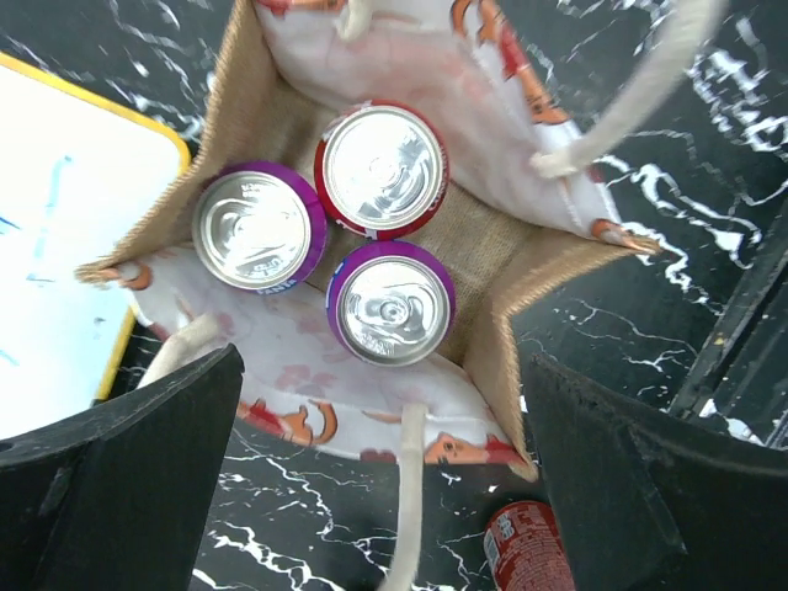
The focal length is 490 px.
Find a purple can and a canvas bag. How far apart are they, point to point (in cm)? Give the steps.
Purple can: pixel (389, 296), depth ≈ 23.0 cm
Canvas bag: pixel (434, 411), depth ≈ 23.3 cm
Difference across the image ≈ 6.0 cm
Depth difference = 23.3 - 23.0 = 0.3 cm
Total distance = √(difference across the image² + depth difference²) = √(6.0² + 0.3²) = 6.0 cm
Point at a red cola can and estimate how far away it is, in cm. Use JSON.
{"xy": [523, 548], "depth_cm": 32.3}
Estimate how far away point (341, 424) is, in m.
0.223
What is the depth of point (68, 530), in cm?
6.9
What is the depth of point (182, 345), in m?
0.189
